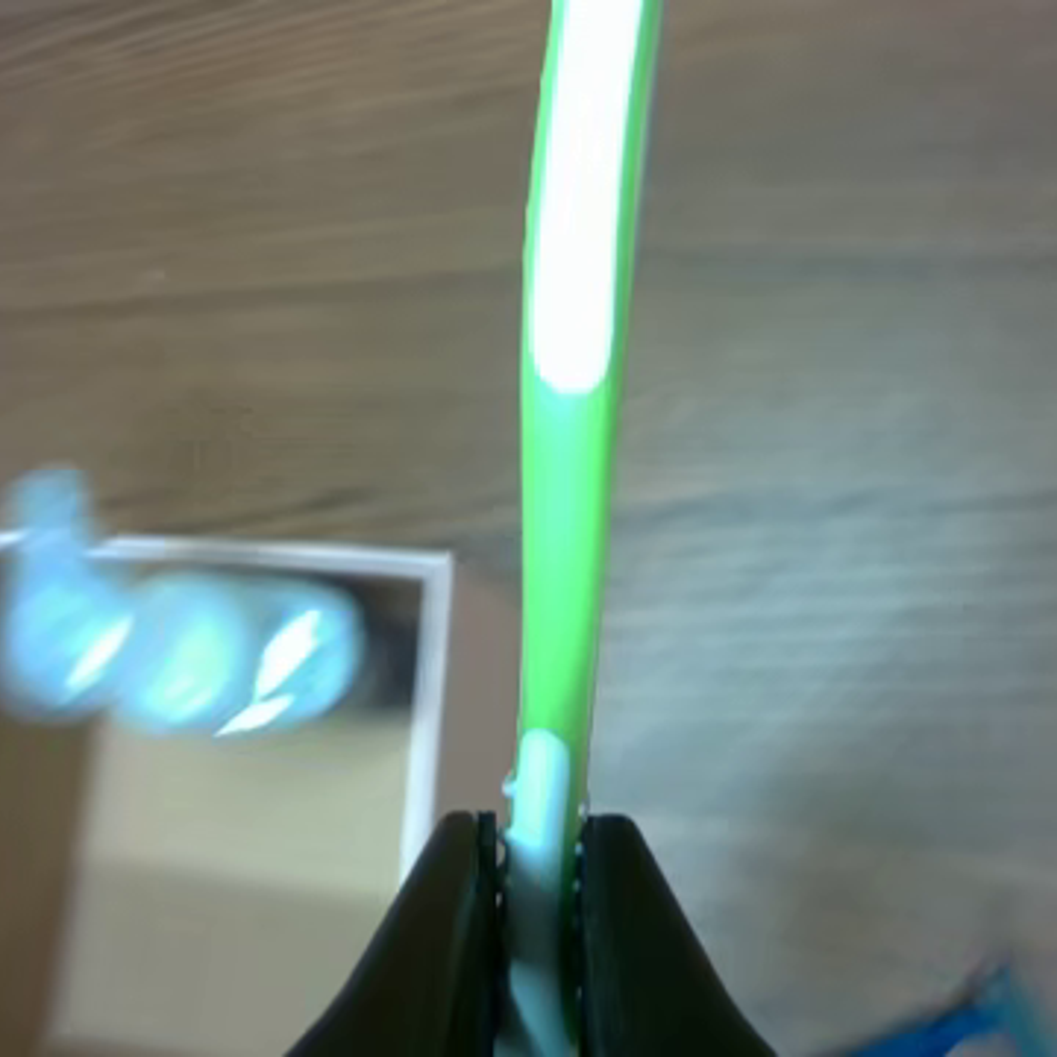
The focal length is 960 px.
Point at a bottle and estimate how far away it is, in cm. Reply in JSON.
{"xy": [209, 650], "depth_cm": 24.7}
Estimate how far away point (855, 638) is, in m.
0.333
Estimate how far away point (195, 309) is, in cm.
43.0
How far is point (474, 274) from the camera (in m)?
0.399
